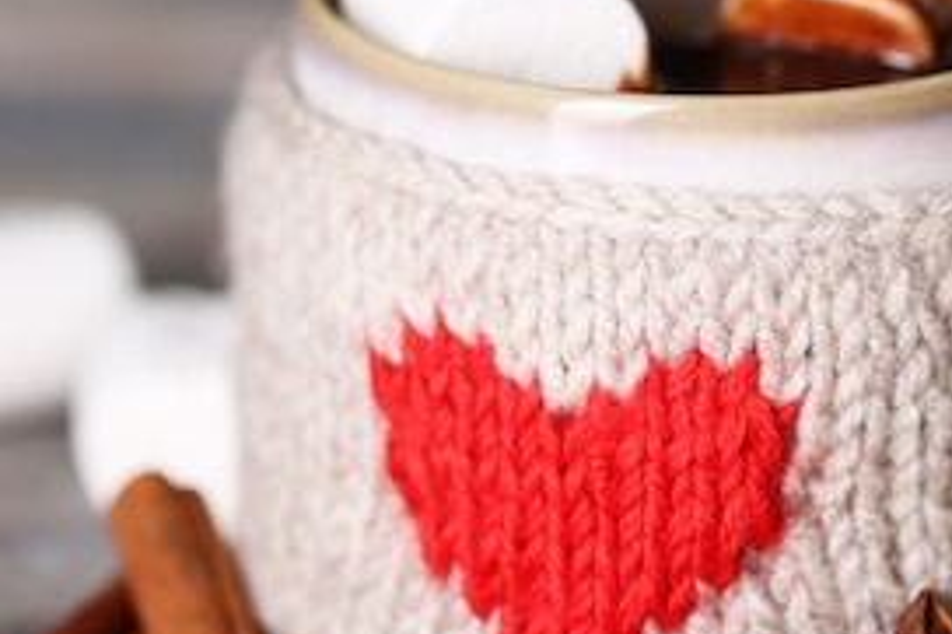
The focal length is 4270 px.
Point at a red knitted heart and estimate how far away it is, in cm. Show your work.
Pixel: (582, 499)
Edges: (386, 464), (782, 534)
Span in the image = sqrt((782 - 386)**2 + (534 - 464)**2) = 402 px
Physical span ~ 4.0 cm
Depth = focal length * physical span / span in the image = 4270 * 4.0 / 402 = 42.5 cm
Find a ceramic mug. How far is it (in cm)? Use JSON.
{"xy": [708, 366], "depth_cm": 41.7}
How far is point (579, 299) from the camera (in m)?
0.418
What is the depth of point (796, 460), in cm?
42.0
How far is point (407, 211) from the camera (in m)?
0.427
